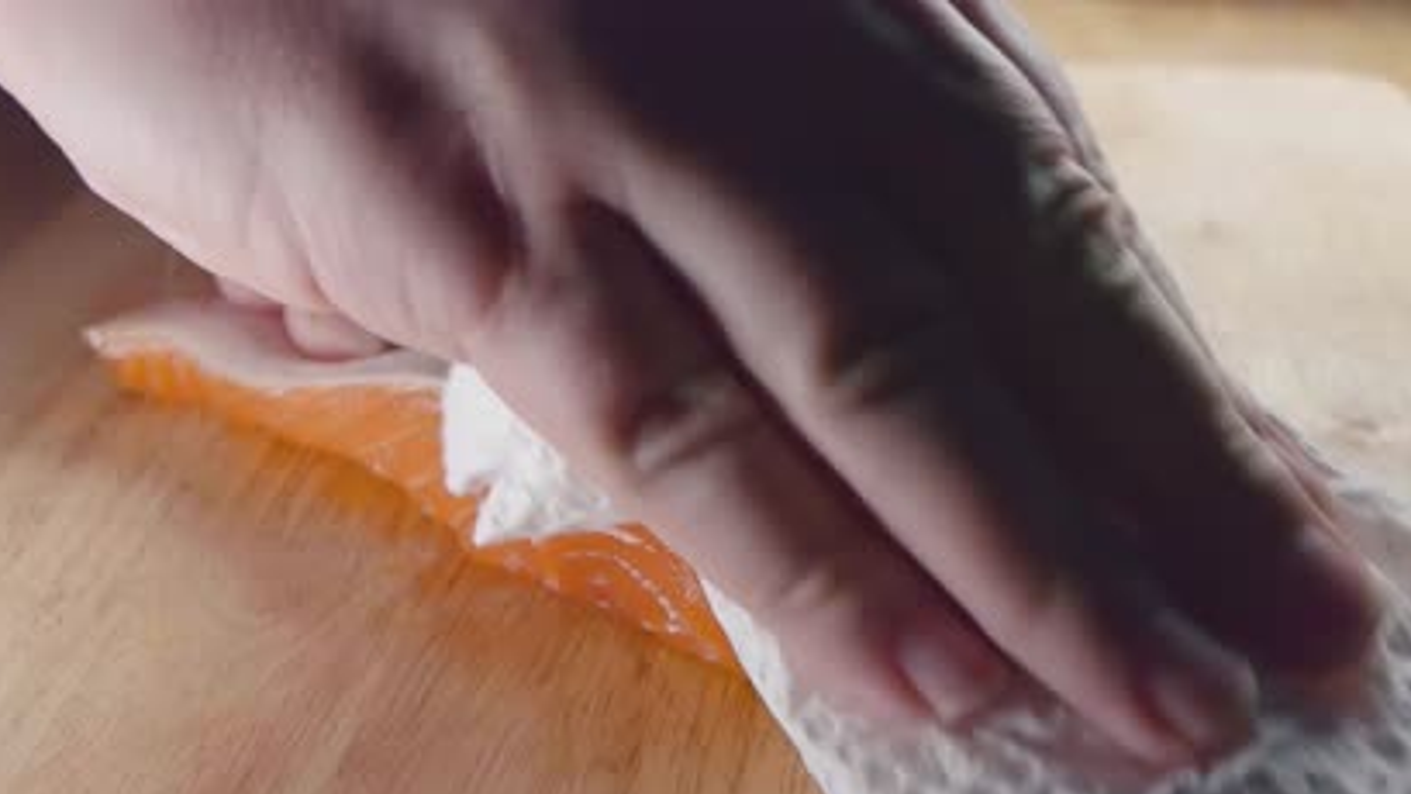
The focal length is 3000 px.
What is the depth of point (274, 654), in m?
0.35
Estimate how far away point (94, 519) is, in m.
0.38
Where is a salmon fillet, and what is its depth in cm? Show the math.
Location: (395, 453)
Edges: (125, 315), (733, 654)
Apparent span = sqrt((733 - 125)^2 + (654 - 315)^2) = 696 px
Real span: about 9.0 cm
Depth = focal length * real span / apparent span = 3000 * 9.0 / 696 = 38.8 cm
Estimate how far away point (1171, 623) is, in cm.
29.9
